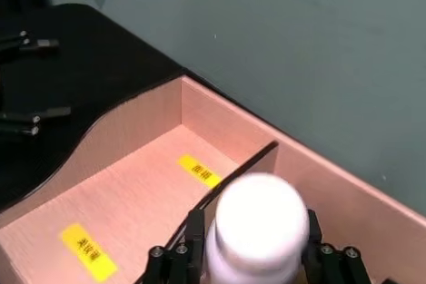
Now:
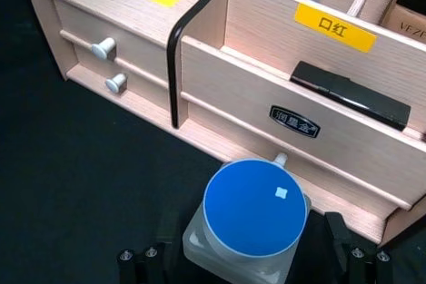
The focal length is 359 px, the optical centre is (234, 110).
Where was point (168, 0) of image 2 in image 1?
[104, 271]
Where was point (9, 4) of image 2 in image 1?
[5, 188]
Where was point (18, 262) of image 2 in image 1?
out of view
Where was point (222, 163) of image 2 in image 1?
out of view
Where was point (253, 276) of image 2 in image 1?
out of view
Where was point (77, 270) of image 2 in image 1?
out of view
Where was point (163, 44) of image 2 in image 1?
out of view
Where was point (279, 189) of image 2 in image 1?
out of view
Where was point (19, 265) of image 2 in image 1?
out of view
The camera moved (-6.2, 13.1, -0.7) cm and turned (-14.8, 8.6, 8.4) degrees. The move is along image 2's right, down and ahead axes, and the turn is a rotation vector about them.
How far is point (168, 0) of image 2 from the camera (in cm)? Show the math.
Same point in image 1: (104, 271)
Lens distortion: small
Corrected for the turn = (104, 271) rotated by (14.8, -8.6, -8.4) degrees = (72, 196)
Parallax in y = 196 - 0 = 196 px
Pixels from centre = 196 - 110 = 86 px
Depth = (focal length * move down - pixels from centre * move ahead) / parallax = (359 * 13.1 - 86 * (-0.7)) / 196 = (4702.9 - (-60.2)) / 196 = 4763.1 / 196 = 24.3 cm
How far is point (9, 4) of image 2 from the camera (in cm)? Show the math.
Same point in image 1: (5, 188)
Lens distortion: small
Corrected for the turn = (5, 188) rotated by (14.8, -8.6, -8.4) degrees = (-60, 137)
Parallax in y = 137 - 4 = 133 px
Pixels from centre = 137 - 110 = 27 px
Depth = (focal length * move down - pixels from centre * move ahead) / parallax = (359 * 13.1 - 27 * (-0.7)) / 133 = (4702.9 - (-18.9)) / 133 = 4721.8 / 133 = 35.5 cm
